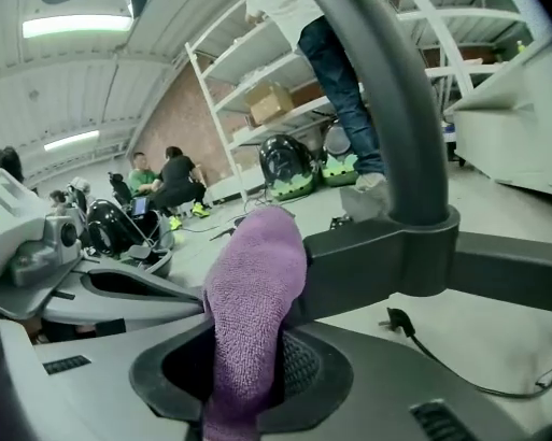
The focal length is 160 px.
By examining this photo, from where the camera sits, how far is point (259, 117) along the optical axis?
1.172 m

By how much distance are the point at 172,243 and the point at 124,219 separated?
0.317m

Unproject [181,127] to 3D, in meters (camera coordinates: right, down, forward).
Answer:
(-1.727, -1.825, 2.554)

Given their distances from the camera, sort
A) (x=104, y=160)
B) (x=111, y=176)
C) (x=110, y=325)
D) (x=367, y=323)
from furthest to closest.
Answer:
1. (x=104, y=160)
2. (x=111, y=176)
3. (x=367, y=323)
4. (x=110, y=325)

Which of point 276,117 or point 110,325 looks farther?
point 276,117

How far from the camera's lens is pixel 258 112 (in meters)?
1.154

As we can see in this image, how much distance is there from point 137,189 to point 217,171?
4.328 feet

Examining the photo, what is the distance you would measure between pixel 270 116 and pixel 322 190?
68.9 cm

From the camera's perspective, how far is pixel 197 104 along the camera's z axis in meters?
2.230

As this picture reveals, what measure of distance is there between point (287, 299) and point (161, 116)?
13.778 ft

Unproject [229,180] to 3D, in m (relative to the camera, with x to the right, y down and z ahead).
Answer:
(-0.737, -0.666, 2.536)

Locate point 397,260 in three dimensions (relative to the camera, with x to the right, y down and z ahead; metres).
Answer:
(0.093, 0.029, 0.111)

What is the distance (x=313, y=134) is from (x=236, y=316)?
4.456 ft

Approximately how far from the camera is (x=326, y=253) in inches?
4.37

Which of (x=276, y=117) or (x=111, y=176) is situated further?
(x=111, y=176)

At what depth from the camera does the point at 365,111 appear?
1.965ft

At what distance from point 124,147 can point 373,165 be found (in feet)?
20.291

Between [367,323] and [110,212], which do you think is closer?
[367,323]

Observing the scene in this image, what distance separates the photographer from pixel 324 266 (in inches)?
4.44

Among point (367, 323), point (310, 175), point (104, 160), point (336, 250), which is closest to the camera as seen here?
point (336, 250)

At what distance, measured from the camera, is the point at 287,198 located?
109.8cm

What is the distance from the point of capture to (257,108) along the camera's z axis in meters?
1.138

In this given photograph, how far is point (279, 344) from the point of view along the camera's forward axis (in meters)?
0.076
